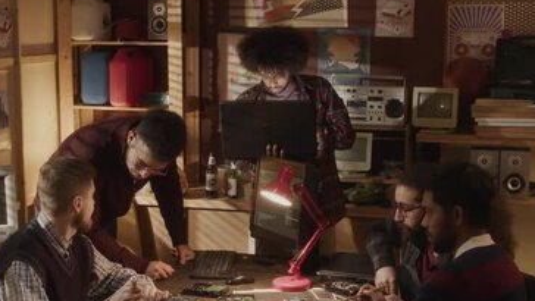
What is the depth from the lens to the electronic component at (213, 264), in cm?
398.3
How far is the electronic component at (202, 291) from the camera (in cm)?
364.5
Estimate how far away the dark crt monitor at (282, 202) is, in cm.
384.2
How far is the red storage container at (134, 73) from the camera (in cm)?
575.0
